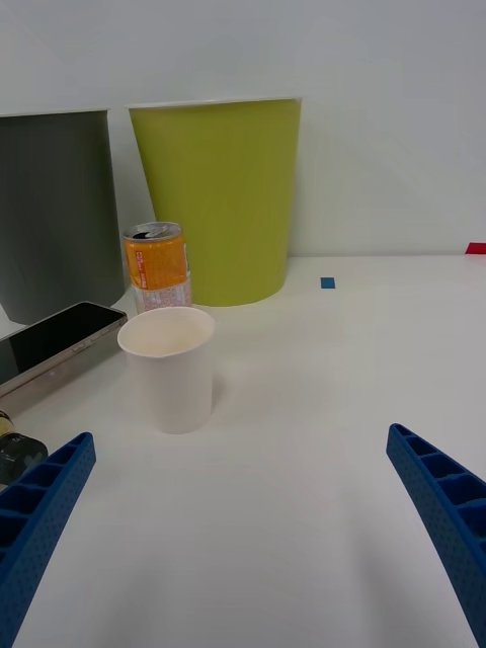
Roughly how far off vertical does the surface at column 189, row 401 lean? Approx. 7 deg
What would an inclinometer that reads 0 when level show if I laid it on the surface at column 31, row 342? Approx. 3 deg
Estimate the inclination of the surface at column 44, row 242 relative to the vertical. Approx. 6 deg
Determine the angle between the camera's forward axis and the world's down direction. Approx. 60 deg
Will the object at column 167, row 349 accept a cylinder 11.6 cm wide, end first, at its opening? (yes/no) No
